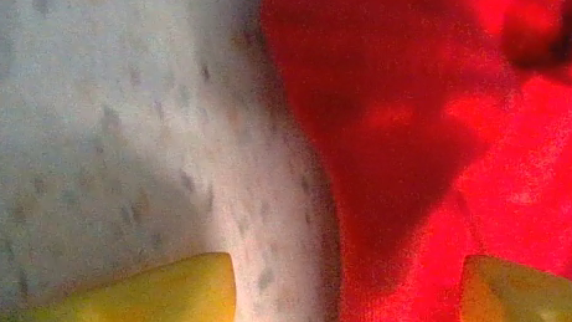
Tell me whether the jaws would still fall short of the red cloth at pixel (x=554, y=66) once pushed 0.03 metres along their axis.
yep
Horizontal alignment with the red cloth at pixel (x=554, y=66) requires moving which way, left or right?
right
